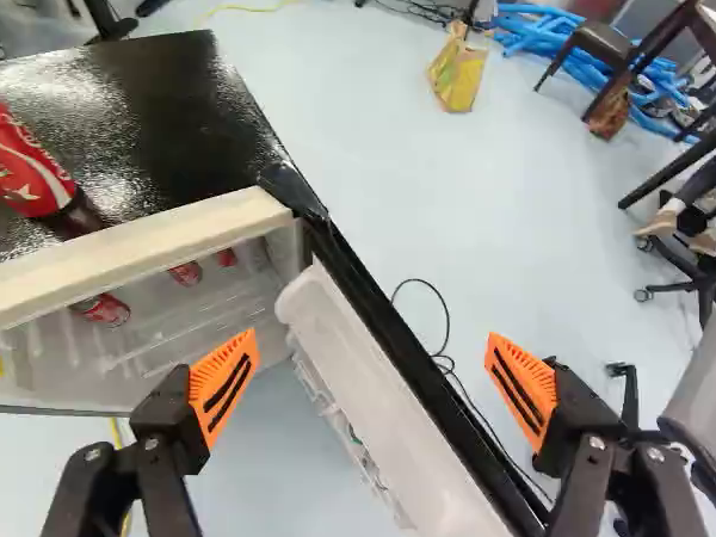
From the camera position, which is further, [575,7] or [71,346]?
[575,7]

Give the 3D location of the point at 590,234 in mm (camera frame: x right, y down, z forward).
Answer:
(1332, -195, 1572)

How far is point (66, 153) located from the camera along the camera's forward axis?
335 mm

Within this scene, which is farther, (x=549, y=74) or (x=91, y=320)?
(x=549, y=74)

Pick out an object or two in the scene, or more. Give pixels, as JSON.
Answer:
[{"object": "open door", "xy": [389, 420]}]

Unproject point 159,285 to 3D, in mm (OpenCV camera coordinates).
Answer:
(-464, 41, 687)

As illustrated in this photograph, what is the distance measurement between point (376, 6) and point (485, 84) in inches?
46.16

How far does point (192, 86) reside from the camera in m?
0.41

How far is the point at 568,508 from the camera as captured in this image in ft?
0.26

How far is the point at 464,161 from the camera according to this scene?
167.8cm

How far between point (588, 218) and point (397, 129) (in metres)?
1.25

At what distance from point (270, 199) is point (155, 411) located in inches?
10.62

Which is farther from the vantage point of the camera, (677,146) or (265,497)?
(677,146)

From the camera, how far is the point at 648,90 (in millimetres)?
2265

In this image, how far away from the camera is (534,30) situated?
230.7 centimetres

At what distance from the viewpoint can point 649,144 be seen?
218.4 cm

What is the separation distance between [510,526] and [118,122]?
606 millimetres

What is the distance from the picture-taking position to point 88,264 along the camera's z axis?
10.97 inches
